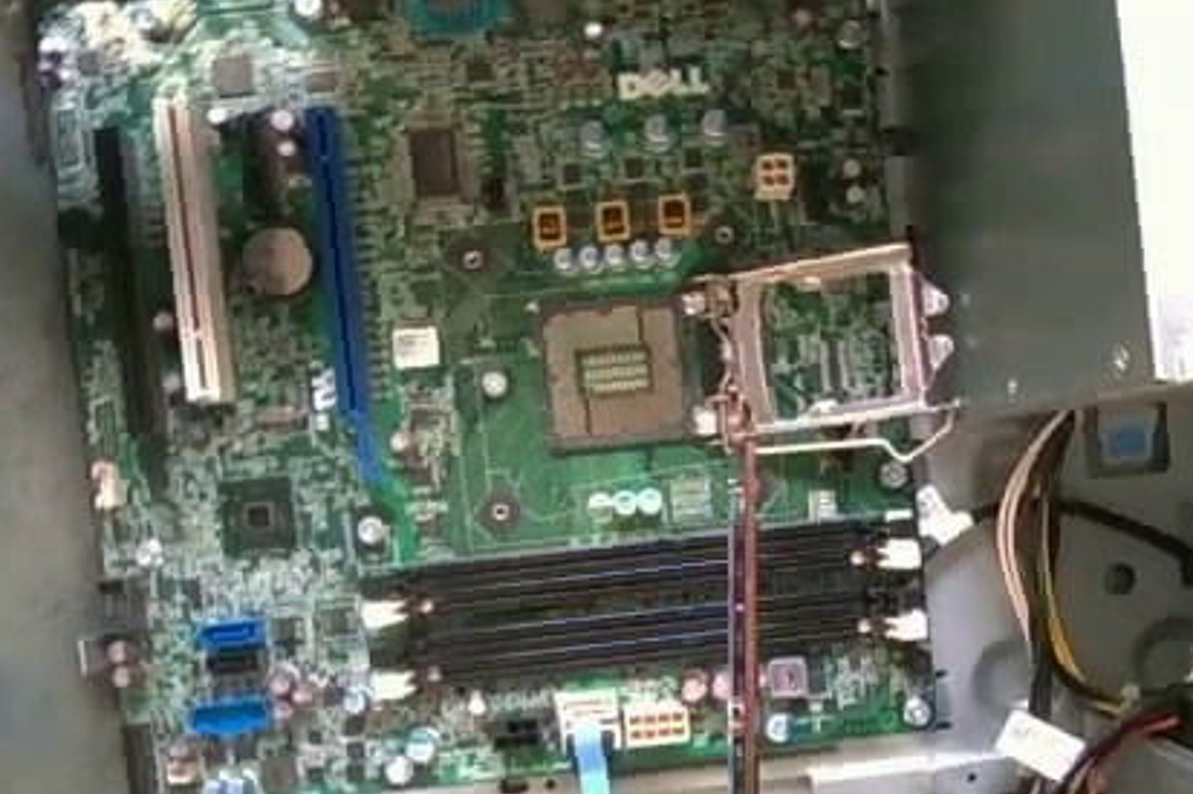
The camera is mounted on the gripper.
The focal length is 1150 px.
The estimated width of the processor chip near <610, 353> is 4 cm.
